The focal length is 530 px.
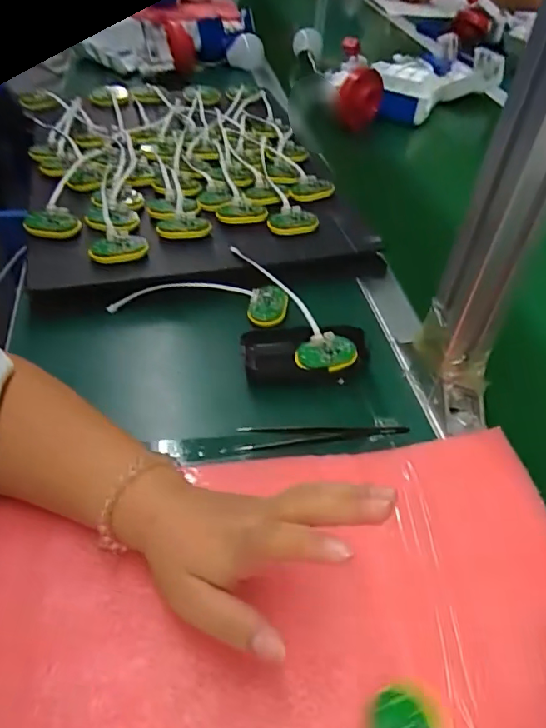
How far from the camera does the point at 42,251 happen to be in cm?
54.2

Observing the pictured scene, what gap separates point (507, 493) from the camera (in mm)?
378

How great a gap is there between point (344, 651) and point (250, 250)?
0.370m

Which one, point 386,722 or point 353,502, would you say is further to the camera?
point 386,722

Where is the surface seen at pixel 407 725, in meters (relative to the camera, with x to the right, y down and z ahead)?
(0.066, 0.177, 0.258)

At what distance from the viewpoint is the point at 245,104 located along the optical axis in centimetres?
81.0

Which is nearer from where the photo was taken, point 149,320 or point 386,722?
point 386,722

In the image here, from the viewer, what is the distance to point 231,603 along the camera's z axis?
10.04 inches

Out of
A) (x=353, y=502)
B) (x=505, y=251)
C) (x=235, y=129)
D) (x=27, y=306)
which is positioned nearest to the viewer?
(x=353, y=502)

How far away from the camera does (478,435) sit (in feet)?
1.335

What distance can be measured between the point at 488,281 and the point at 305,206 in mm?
273

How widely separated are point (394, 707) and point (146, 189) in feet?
1.796

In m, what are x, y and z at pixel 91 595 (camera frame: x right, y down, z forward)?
(-0.109, 0.139, 0.317)

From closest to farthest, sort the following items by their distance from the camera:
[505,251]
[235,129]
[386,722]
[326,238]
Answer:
[386,722] → [505,251] → [326,238] → [235,129]

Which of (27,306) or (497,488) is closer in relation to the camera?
(497,488)

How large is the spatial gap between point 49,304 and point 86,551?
25.9cm

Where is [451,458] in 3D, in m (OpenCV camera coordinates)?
(0.134, 0.071, 0.395)

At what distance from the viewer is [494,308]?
1.295ft

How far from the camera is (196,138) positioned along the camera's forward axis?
72.1 cm

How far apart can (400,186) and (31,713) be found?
98.4 centimetres

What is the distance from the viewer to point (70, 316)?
504 millimetres

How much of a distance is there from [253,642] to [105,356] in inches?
13.23

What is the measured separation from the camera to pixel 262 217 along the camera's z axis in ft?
1.907
